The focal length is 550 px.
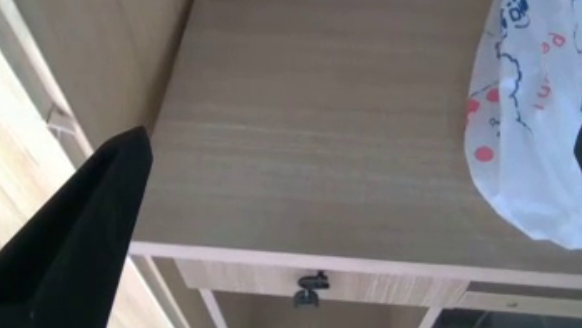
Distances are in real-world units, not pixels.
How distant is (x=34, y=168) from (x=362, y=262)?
11.50 inches

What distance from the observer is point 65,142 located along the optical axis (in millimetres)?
450

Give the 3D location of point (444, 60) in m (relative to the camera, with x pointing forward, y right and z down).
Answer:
(0.603, 0.167, -0.112)

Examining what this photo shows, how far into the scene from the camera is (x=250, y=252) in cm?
47.5

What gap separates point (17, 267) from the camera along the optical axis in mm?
89

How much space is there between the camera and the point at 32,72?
39.6 cm

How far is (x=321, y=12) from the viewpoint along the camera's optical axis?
64.8 centimetres

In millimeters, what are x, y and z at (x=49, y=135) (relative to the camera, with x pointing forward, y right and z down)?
(436, -186, -22)

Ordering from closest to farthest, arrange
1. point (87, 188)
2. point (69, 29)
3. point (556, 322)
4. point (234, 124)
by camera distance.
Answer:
point (87, 188), point (69, 29), point (234, 124), point (556, 322)

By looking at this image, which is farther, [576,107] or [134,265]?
[134,265]

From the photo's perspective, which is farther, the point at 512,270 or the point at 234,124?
the point at 234,124

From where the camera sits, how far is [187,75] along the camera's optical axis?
1.940 feet

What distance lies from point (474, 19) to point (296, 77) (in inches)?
9.00

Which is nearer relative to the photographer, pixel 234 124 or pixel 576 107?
pixel 576 107

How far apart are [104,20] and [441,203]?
33.1 cm

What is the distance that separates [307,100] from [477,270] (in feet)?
0.77

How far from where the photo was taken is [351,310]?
3.447ft

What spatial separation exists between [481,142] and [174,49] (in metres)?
0.35

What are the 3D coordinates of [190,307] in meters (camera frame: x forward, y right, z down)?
(0.859, -0.153, 0.221)

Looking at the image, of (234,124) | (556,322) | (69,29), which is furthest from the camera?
(556,322)

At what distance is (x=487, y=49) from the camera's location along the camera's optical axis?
0.57 meters

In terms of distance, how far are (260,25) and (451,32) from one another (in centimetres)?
21.7

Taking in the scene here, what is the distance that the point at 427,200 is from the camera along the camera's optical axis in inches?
19.76
